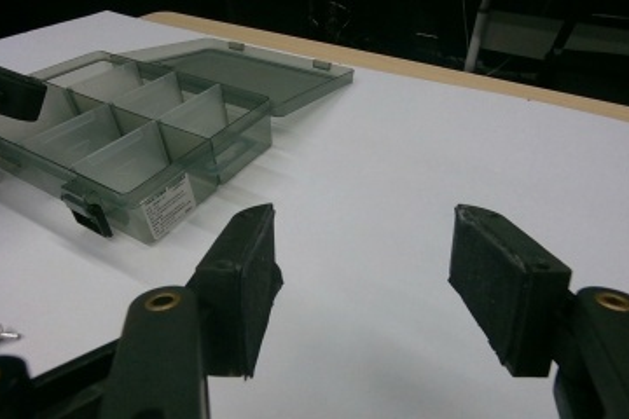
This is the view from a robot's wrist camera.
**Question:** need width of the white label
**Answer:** 3.2 centimeters wide.

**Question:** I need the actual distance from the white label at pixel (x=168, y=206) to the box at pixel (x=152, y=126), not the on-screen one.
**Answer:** Roughly 6.4 centimeters in a straight line.

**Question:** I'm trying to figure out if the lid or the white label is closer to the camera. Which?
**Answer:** I'd say the white label.

